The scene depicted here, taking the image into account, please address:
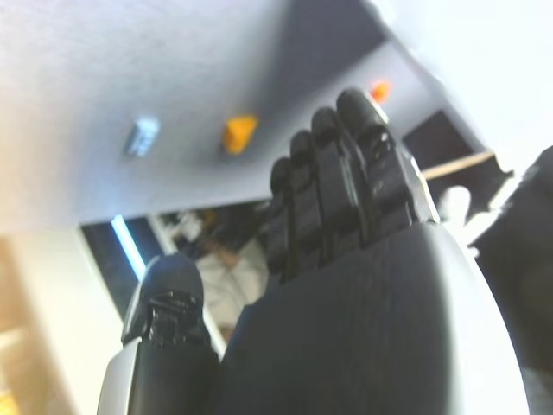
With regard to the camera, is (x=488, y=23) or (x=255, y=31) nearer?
(x=488, y=23)

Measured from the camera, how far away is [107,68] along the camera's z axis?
0.593 feet

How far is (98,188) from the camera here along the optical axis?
282mm

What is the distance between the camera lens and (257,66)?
249mm

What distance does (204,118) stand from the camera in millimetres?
274

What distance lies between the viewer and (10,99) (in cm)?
16.4

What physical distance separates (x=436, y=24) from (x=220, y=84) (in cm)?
17.2

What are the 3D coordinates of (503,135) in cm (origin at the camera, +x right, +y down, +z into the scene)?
(9.7, -4.0, 13.2)

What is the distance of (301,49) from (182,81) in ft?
0.366

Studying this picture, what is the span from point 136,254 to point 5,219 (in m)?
0.333

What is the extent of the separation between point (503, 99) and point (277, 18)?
0.170 metres

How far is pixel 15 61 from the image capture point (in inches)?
5.83

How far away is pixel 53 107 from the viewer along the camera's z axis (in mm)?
183

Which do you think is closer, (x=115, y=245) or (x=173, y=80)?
(x=173, y=80)

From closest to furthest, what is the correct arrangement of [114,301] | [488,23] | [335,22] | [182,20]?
[488,23] → [182,20] → [335,22] → [114,301]

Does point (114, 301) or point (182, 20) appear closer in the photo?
point (182, 20)

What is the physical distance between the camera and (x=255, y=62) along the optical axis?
244 mm

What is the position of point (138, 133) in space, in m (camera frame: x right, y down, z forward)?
(-0.130, -0.072, 0.236)

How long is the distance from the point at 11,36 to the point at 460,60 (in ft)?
0.736

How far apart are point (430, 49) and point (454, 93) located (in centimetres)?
2.6

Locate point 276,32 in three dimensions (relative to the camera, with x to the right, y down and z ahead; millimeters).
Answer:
(-16, -150, 226)

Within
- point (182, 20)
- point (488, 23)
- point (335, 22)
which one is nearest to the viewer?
point (488, 23)

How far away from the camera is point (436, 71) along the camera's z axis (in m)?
0.143
